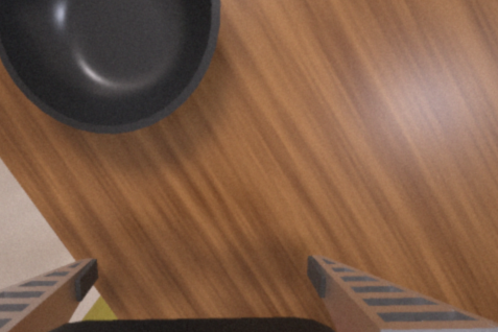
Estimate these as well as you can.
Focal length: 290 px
Check whether the end effector's approach axis comes within 5 centimetres of the bowl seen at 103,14. -> No
What is the Euclidean distance from the gripper fingertips to point 242,96? Write numbers in words. -> Eight centimetres
